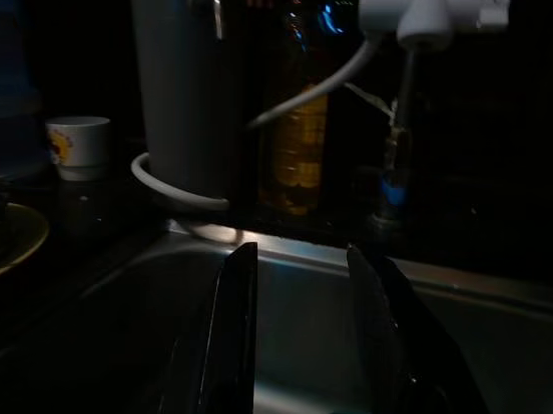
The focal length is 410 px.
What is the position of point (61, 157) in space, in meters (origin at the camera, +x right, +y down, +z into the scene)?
(-0.290, -0.067, 0.538)

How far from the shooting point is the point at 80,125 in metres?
0.532

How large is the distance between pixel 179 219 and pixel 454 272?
0.977 feet

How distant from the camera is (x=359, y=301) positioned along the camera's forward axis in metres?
0.095

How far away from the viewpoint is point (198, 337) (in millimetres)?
71

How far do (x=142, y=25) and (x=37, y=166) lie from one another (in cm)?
28.9

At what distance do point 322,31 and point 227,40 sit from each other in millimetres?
98

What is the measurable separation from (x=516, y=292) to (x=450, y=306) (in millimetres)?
59

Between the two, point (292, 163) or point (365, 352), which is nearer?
point (365, 352)

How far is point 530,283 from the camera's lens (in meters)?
0.374

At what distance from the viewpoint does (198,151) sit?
0.443 m

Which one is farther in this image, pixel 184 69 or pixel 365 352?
pixel 184 69

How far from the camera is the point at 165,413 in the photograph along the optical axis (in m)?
0.062

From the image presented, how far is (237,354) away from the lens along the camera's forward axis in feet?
0.223

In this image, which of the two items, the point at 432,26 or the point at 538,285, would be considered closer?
the point at 432,26

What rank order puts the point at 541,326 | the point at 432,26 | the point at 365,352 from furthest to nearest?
the point at 541,326 → the point at 432,26 → the point at 365,352

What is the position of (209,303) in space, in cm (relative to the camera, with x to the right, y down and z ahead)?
(-1.3, 1.9, 7.9)

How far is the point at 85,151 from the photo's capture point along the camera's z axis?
54.2cm

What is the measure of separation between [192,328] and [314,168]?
401mm

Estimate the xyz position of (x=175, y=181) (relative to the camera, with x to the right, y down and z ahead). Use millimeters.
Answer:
(-115, -29, 458)

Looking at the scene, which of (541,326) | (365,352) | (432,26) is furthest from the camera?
(541,326)

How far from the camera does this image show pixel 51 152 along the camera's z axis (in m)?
0.547

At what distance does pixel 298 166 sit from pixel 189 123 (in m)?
0.131
